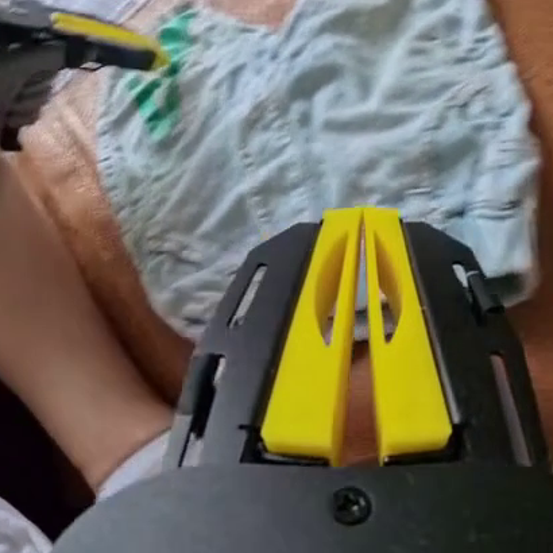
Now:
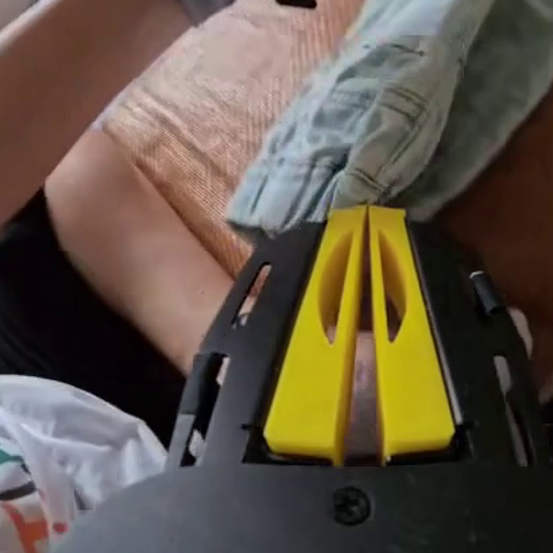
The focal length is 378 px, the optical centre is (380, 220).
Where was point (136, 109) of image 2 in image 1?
[50, 127]
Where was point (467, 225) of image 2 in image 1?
hidden
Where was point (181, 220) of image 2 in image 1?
[82, 282]
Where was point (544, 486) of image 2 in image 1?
on the gripper
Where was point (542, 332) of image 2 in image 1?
hidden
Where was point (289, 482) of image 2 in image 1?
on the gripper
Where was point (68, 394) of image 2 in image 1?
out of view
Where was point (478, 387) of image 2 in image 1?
on the gripper
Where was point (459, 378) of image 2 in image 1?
on the gripper
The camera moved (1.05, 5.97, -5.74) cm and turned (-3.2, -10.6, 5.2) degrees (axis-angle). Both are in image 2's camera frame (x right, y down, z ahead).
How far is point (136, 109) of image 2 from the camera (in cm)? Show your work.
Same point in image 1: (50, 127)
Lens distortion: too large to triangulate
Depth by eye ≈ 48.2 cm
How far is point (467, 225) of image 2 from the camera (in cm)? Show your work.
Same point in image 1: hidden, so can't triangulate
Depth by eye ≈ 27.7 cm
